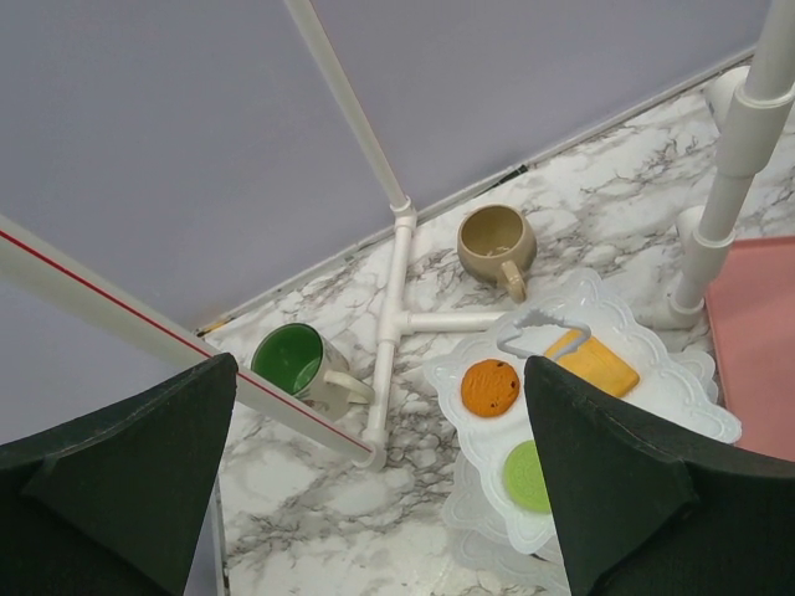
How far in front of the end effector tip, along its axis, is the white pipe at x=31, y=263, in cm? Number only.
7.0
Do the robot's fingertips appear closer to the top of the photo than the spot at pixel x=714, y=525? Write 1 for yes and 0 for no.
1
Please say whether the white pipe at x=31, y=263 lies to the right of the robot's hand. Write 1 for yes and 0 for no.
0
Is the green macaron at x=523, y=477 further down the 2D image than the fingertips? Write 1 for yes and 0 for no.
1
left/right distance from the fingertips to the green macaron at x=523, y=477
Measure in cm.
right by 8.4
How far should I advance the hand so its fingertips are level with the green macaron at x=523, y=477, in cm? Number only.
3.1
